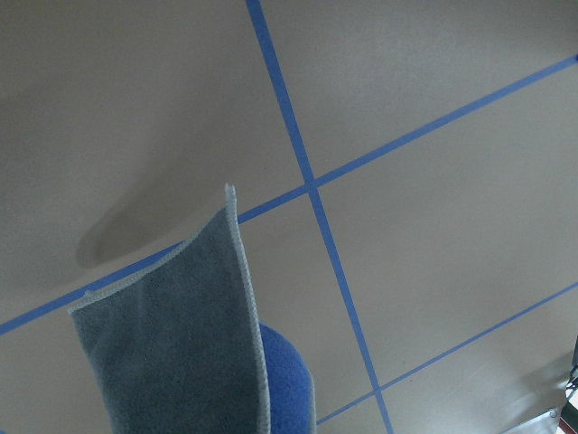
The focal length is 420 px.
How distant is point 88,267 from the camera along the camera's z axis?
1.216ft

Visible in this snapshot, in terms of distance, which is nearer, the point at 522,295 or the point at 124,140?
the point at 124,140

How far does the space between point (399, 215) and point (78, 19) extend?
0.350 meters

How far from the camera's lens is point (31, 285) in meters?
0.360

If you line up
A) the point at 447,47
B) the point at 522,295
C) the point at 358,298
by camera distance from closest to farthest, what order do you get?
the point at 447,47 → the point at 358,298 → the point at 522,295

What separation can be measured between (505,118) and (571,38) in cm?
9.8

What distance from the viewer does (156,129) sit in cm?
33.0

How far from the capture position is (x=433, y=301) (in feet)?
1.888

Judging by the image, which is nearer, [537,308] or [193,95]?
[193,95]

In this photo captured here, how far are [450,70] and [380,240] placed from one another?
190 mm

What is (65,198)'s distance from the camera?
0.333m

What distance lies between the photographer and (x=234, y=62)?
1.063ft

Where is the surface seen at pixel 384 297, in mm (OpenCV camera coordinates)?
(120, 98, 533)

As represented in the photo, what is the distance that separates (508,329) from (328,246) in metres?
0.423

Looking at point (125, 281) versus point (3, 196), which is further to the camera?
point (125, 281)

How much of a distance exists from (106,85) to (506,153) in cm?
41.8

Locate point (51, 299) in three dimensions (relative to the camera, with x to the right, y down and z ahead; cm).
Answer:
(-21.2, 7.1, 37.4)

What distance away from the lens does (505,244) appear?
56.6cm

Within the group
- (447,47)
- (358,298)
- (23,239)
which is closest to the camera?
(23,239)

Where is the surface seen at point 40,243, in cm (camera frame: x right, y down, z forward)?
(-20.5, 2.0, 34.4)

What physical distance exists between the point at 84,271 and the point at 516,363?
74.5cm

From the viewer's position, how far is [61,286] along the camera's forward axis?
14.59 inches

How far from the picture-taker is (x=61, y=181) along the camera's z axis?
1.067ft
